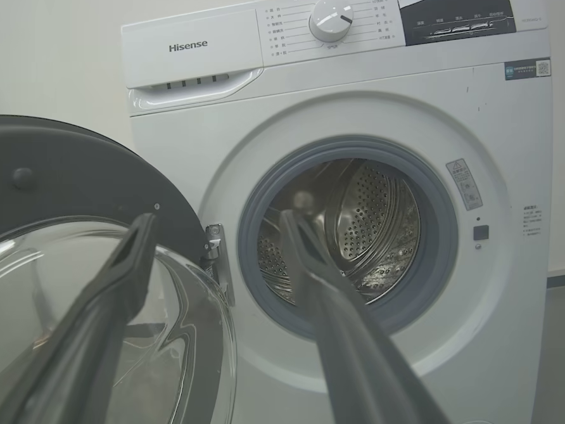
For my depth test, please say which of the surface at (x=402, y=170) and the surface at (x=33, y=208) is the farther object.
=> the surface at (x=402, y=170)
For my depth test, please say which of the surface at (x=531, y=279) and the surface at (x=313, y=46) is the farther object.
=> the surface at (x=531, y=279)
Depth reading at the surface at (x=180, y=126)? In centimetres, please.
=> ~42.9 cm
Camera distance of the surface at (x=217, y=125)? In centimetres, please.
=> ~43.6 cm
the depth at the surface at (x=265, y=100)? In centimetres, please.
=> ~43.5 cm
